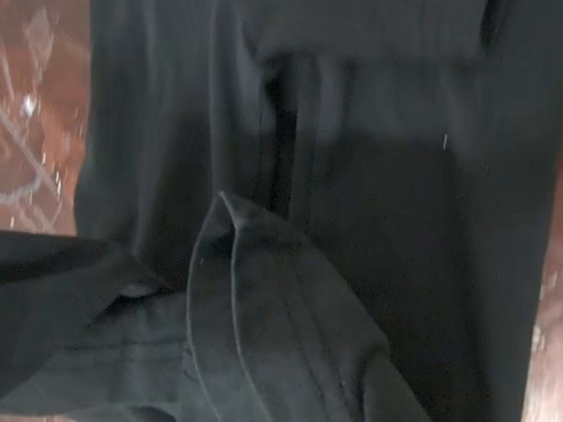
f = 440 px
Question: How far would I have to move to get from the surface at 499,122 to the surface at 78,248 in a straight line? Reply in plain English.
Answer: Somewhere around 6.4 inches.

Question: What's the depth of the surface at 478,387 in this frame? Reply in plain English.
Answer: About 6.6 inches.

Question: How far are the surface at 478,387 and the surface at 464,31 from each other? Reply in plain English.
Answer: Looks like 5.1 inches.

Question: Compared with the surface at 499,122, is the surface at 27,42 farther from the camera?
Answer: yes

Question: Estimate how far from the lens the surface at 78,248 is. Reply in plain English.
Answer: About 7.2 inches from the camera.

